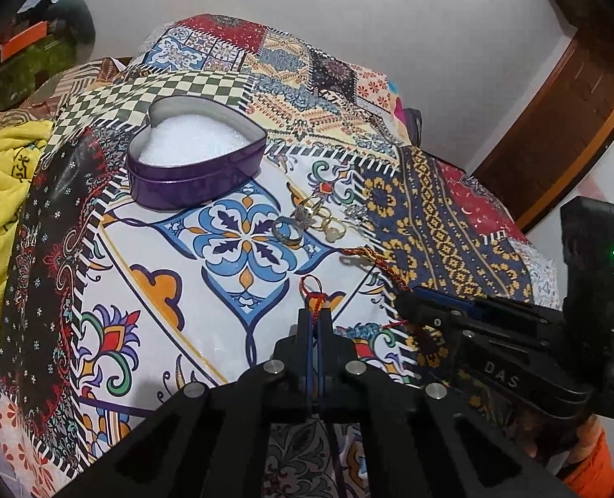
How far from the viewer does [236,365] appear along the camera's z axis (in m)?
0.10

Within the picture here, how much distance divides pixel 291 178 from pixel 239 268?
0.337ft

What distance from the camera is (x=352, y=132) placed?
0.26 m

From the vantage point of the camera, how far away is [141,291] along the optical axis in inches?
4.12

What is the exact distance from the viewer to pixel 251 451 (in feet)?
0.15

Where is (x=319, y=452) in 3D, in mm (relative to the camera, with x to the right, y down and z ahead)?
(5, 93, 90)

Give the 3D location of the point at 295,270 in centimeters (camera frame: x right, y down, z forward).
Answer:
(-0.7, 1.3, 15.2)

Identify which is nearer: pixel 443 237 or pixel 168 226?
pixel 168 226

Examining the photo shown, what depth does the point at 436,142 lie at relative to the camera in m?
1.68

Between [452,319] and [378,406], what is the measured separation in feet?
0.27

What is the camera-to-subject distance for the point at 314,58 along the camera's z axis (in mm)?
562

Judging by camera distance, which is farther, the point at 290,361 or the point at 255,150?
the point at 255,150

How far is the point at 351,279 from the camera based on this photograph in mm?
167

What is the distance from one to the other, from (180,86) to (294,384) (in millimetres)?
273

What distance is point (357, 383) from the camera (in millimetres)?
73

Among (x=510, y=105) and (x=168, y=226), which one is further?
(x=510, y=105)

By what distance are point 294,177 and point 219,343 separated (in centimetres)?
15.0
